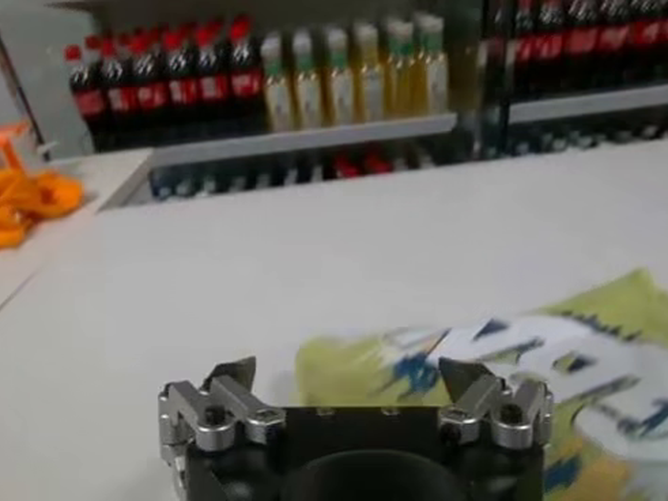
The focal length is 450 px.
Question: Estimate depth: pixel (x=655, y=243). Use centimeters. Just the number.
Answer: 40

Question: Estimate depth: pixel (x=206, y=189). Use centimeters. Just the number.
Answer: 117

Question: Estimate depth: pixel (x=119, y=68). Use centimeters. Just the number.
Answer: 98

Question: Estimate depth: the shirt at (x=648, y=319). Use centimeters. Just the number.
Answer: 30

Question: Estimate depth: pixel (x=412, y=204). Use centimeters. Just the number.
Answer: 50

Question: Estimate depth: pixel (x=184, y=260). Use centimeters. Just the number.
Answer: 45

